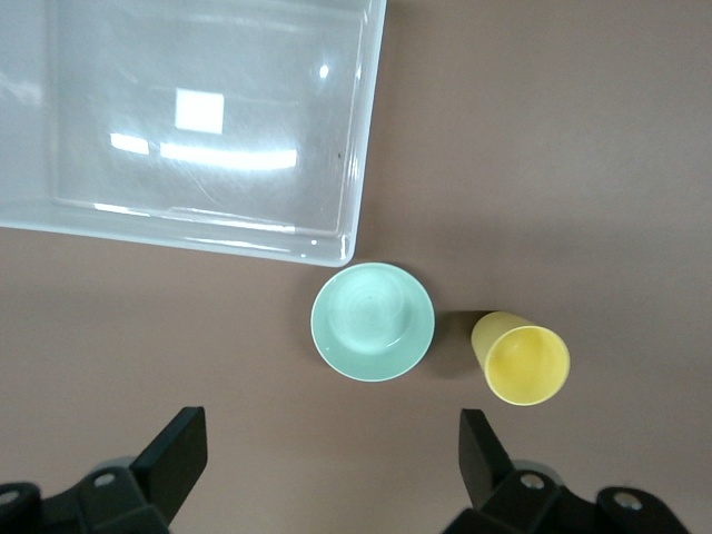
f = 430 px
How far does the bowl at (373, 323) lie from the point of view of this shot, in centimeters?
46.0
Find the distance between the spot at (250, 228) and the camera. (in centimeters)
44.1
Now determine: the cup at (521, 359) or the box at (362, 134), which is farther from the camera?
cup
Give me the depth of the spot at (670, 227). (in centimeters)
44.8
Say the depth of the spot at (46, 177). (in centimeters)
42.3
Estimate the camera's range to the spot at (454, 63). (in centimeters)
41.4
Please tell me the depth of the spot at (105, 415) as seen from the camera. (in centimeters)
47.4
